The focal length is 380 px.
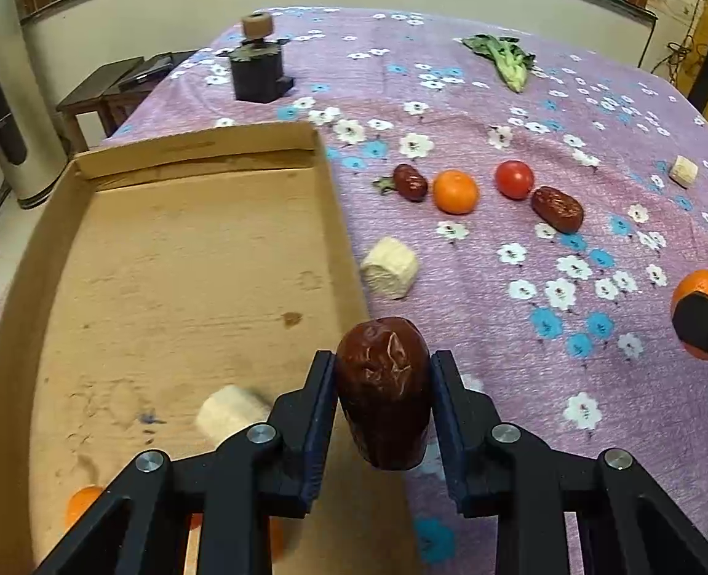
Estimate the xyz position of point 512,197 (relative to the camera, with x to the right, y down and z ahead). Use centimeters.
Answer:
(12.0, -6.8, 26.6)

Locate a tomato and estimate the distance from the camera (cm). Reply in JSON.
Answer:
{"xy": [513, 179], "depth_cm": 25.7}

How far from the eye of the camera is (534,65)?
1.505ft

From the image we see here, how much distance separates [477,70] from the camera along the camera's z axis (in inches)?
16.73

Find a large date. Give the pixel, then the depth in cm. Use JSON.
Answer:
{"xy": [556, 208], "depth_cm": 24.3}

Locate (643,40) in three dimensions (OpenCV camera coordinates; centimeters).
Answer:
(111.2, -94.7, 90.8)

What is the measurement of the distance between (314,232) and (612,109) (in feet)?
1.526

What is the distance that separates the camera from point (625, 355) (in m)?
0.194

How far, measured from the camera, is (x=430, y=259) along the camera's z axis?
237 mm

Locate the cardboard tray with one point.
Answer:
[32, 328]

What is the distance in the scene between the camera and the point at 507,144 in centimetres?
30.5

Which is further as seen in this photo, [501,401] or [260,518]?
[501,401]

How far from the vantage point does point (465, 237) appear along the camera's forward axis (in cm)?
24.8

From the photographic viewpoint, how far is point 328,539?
5.56 inches

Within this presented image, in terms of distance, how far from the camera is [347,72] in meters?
0.396

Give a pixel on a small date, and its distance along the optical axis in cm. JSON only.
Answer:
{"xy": [411, 181], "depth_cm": 25.8}

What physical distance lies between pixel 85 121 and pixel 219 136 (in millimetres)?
1445

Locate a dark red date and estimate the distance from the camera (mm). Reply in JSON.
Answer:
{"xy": [383, 390], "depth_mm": 103}

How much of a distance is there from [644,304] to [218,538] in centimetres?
28.6

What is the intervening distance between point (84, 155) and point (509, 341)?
1.081 ft

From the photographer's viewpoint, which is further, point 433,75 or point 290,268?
point 433,75

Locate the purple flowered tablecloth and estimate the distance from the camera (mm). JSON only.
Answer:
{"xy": [617, 230], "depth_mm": 252}

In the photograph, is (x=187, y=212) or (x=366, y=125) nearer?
(x=187, y=212)
